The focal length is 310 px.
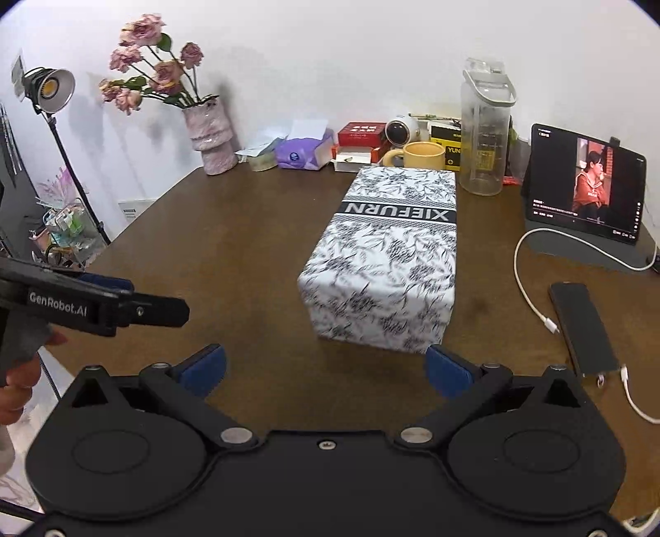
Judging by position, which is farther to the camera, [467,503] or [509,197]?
[509,197]

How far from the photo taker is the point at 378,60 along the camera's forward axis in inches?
22.90

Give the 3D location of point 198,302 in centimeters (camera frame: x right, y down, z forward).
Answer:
(-19.6, 2.7, 41.2)

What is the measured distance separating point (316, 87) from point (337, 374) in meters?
0.707

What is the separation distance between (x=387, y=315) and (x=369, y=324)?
24 mm

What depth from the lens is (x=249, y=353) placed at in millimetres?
330

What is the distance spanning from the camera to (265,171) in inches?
30.82

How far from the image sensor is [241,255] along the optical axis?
18.99 inches

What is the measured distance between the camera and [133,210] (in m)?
1.208

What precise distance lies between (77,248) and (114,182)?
86.7cm

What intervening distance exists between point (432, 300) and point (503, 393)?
188 mm

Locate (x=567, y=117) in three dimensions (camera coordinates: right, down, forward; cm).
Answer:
(55.9, -39.6, 48.9)

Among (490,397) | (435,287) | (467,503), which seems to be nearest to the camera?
(467,503)

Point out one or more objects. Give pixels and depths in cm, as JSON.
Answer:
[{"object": "phone", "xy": [583, 328], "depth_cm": 26.7}, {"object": "flower vase", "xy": [210, 136], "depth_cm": 74.8}]

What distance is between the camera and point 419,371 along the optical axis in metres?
0.283

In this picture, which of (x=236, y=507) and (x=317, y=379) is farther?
(x=317, y=379)

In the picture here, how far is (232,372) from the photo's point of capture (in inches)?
12.33

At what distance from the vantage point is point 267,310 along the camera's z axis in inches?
14.88
